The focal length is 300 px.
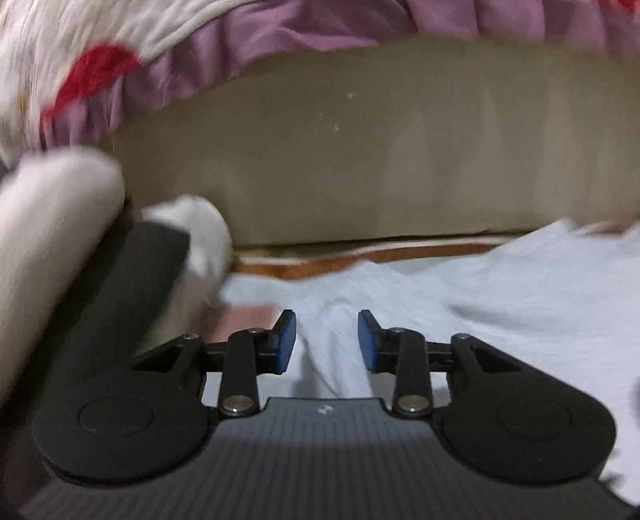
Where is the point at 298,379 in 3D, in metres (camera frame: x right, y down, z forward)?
(-0.017, 0.083, 0.176)

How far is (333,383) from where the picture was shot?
170 millimetres

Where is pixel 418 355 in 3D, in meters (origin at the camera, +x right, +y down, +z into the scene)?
(0.028, 0.033, 0.084)

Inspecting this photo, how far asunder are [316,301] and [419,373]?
0.16m

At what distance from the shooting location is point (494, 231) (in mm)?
246

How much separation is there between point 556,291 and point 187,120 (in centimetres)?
33.3

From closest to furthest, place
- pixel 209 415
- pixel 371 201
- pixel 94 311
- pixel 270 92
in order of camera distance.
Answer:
pixel 209 415
pixel 94 311
pixel 270 92
pixel 371 201

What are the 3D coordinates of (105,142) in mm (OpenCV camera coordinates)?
(-220, -107, 226)

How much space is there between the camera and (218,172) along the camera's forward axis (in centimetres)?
24.7

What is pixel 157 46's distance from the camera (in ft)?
0.53

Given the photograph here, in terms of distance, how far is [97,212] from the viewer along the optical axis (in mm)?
140

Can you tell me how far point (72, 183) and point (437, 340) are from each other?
24.1 centimetres

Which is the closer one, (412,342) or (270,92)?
(412,342)

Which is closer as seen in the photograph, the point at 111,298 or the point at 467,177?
the point at 111,298

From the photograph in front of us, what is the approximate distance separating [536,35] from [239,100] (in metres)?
0.23

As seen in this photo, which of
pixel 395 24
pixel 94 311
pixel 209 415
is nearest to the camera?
pixel 209 415

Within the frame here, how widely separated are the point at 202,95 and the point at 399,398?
0.787 ft

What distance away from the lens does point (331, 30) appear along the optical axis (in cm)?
15.2

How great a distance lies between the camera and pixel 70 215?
4.48 inches

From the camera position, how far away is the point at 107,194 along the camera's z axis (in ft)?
0.49

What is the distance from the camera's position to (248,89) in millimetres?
198

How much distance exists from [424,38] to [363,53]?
0.04 m

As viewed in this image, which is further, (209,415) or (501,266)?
(501,266)
